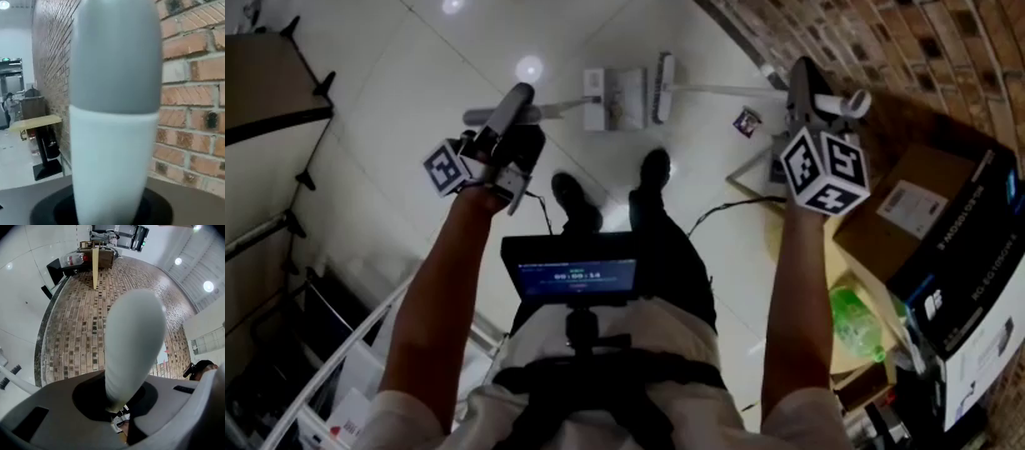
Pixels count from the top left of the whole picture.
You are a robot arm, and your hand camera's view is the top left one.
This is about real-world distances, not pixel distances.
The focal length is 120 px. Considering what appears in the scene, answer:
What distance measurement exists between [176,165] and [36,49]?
155.80 inches

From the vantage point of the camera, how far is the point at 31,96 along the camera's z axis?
9.457 ft

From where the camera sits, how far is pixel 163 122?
0.333m

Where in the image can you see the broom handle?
(112, 115)

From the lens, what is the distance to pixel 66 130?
1.208 metres

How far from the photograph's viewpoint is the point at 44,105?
185.1 cm

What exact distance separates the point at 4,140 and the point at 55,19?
11.788 feet

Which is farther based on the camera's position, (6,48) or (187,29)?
(6,48)

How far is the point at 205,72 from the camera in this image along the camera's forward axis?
22.0cm

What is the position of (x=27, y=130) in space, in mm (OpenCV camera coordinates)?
(-1387, 296, 1661)

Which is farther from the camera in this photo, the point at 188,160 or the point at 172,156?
the point at 172,156

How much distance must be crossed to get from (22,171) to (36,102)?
111.9 centimetres

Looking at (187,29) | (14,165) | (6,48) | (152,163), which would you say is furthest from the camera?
(6,48)

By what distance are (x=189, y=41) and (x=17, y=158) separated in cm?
260.0

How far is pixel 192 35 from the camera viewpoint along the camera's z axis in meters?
0.217

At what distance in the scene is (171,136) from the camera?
319mm

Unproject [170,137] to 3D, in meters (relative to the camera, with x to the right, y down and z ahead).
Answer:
(0.169, 0.071, 0.321)

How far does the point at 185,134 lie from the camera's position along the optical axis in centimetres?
28.5
